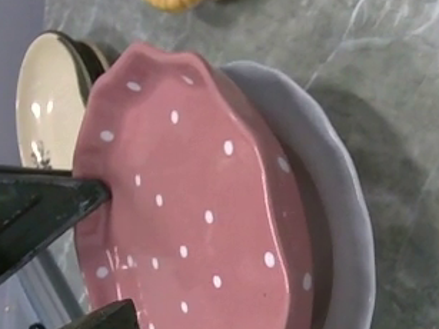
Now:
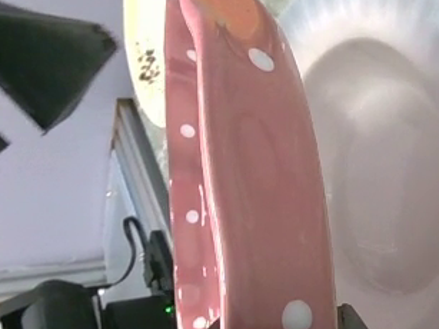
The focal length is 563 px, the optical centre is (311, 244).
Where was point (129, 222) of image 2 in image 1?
[34, 328]
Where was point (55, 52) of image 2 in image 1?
moved
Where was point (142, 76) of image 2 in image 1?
hidden
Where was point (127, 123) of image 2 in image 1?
hidden
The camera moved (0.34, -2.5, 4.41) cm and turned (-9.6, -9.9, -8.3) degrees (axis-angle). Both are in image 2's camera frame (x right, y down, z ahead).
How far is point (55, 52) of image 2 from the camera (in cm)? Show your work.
Match in image 1: it moved, so can't triangulate
Depth by eye: about 24.6 cm
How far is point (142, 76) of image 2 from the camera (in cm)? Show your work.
Match in image 1: hidden, so can't triangulate
Depth by eye: about 46.4 cm
